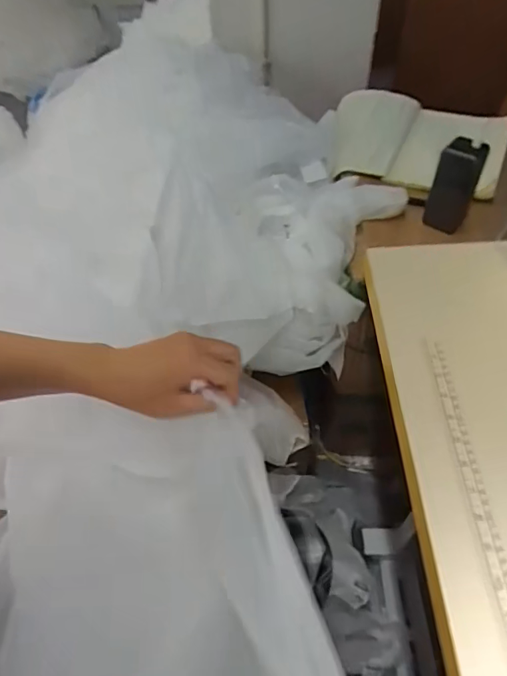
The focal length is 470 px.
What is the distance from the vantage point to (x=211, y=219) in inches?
30.77

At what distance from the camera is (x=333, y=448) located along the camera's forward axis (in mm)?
1253

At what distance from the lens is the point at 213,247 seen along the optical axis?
30.95 inches

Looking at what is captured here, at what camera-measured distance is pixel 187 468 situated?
17.61 inches

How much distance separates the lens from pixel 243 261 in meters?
0.794

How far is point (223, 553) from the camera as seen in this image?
15.38 inches

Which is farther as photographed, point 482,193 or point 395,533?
point 395,533

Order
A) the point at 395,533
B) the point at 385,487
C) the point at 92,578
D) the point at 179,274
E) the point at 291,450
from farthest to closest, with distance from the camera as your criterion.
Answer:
the point at 385,487, the point at 395,533, the point at 291,450, the point at 179,274, the point at 92,578

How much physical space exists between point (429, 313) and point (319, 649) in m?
0.482

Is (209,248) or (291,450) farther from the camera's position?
(291,450)

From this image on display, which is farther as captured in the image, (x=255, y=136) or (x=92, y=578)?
(x=255, y=136)

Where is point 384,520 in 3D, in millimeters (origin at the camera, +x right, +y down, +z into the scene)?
(310, 431, 1106)

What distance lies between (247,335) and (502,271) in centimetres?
38.5

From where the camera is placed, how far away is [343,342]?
803 mm

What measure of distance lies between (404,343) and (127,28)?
2.166 m

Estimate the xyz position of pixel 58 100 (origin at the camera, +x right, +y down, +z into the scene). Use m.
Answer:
(-0.457, -0.557, 1.101)

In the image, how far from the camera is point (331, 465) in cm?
123.9

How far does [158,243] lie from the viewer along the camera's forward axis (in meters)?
0.727

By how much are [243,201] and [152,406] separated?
482mm

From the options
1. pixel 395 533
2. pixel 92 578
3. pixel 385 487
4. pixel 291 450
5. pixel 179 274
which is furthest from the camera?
pixel 385 487

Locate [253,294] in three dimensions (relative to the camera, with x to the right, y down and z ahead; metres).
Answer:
(0.001, -0.074, 0.794)

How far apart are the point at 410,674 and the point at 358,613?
135mm

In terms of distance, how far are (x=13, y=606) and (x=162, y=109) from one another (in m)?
0.868
